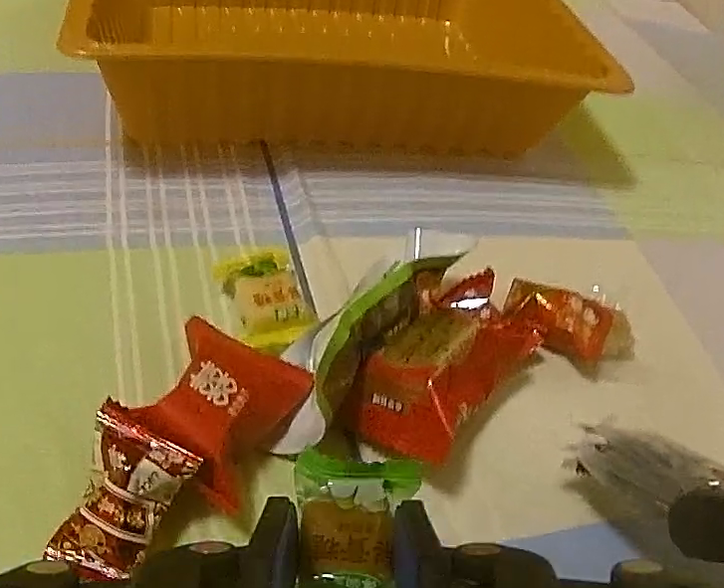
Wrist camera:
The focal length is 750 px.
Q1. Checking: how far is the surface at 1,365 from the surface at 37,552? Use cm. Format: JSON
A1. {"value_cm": 7.4}

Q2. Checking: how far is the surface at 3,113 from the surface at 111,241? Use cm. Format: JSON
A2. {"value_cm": 11.4}

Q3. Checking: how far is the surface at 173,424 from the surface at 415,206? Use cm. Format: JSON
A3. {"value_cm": 17.7}

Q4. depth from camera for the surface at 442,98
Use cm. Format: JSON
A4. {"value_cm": 34.1}

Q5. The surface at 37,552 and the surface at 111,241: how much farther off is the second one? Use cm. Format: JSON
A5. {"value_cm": 9.7}

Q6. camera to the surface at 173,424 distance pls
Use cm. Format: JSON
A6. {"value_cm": 20.9}

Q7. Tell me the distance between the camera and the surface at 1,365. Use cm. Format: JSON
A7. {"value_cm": 23.9}

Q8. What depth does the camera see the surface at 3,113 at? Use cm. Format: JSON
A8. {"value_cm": 33.8}

